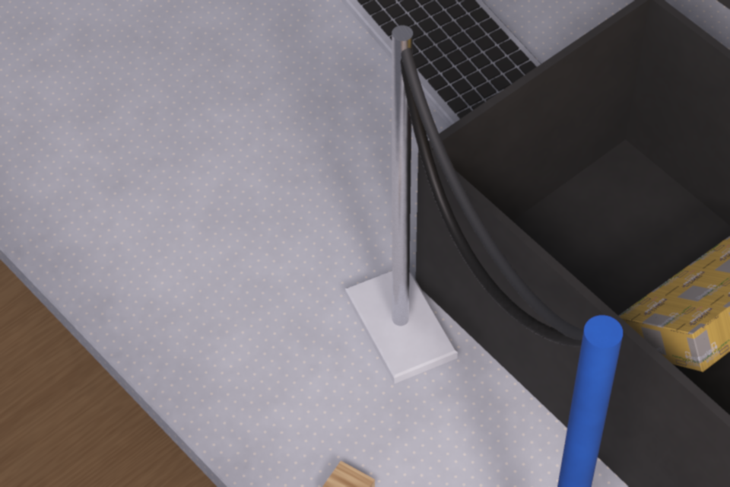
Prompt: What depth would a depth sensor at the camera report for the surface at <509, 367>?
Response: 5.4 feet

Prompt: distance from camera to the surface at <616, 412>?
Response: 5.0 feet

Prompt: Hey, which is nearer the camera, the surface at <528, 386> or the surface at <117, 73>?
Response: The surface at <528, 386>

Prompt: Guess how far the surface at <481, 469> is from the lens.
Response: 5.2 feet

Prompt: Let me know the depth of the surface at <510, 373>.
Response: 5.4 feet

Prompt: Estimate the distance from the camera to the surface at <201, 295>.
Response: 5.6 feet

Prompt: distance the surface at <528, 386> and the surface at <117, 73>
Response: 2.0 feet

